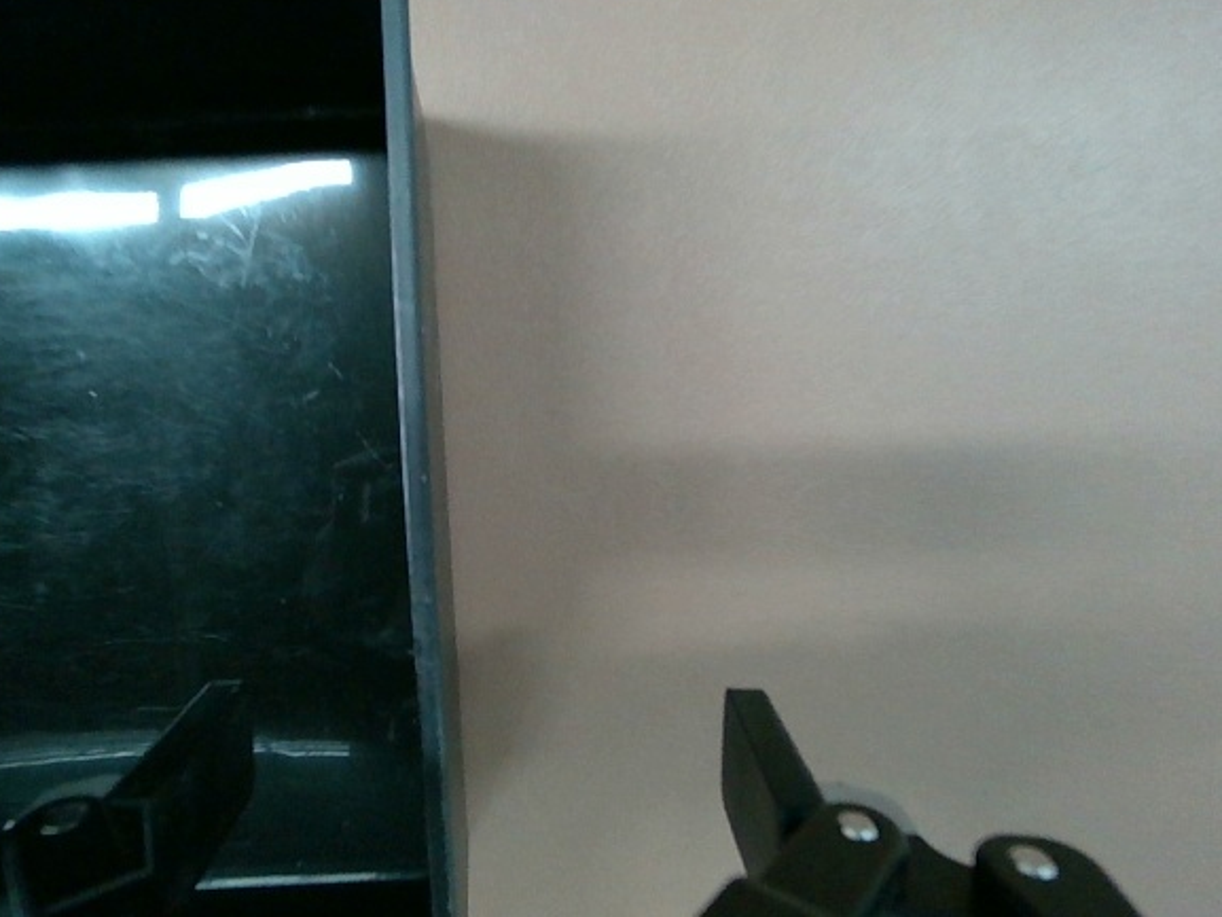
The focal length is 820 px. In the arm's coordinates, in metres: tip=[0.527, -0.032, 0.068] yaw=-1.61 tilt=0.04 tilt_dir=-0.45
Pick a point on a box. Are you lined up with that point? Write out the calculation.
Box: at (407, 428)
Where the gripper would land: (505, 598)
Error right in the image ~ -0.010 m
Error up in the image ~ 0.061 m
Image right, in the arm's axes = (cos(yaw), sin(yaw)) = (cos(-1.61), sin(-1.61)) = (-0.039, -0.999)
Image up, in the arm's axes = (-sin(yaw), cos(yaw)) = (0.999, -0.039)
Move = error right * image right + error up * image up = -0.010 * (-0.039, -0.999) + 0.061 * (0.999, -0.039) = (0.061, 0.008) m
New position = tip + move = (0.527, -0.032) + (0.061, 0.008) = (0.588, -0.024) m
Length of the move = sqrt(0.061**2 + 0.008**2) = 0.062 m
Lined up (within 0.02 m)? 0.062 >= 0.02, so no
